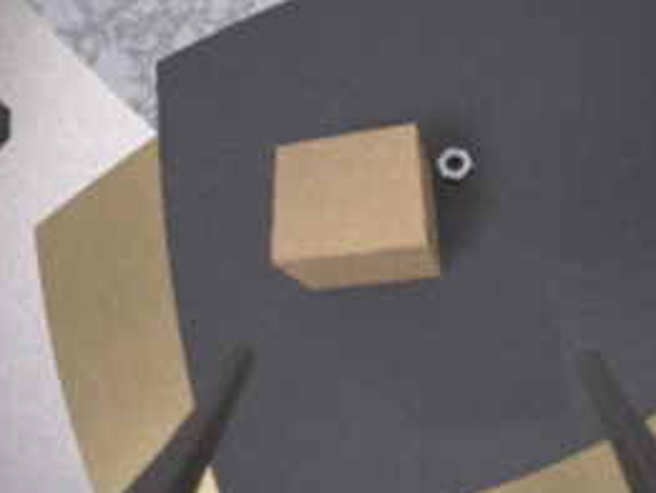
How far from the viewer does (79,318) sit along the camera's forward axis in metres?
0.313

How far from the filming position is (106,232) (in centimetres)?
32.8

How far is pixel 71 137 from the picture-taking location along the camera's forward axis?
1.793m

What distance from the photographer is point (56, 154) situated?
5.878ft

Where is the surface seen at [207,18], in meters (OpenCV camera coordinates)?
(-0.189, -0.325, 0.656)

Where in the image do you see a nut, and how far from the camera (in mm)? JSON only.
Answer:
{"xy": [456, 174], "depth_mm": 249}

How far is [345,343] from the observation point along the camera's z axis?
0.817ft

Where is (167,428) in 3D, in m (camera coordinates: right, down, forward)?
(-0.097, 0.107, 0.267)

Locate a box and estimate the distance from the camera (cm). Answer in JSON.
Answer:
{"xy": [355, 210], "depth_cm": 21.2}

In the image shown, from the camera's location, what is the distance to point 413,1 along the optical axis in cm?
30.8

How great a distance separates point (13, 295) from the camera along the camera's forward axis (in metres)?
1.633

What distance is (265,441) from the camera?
246mm
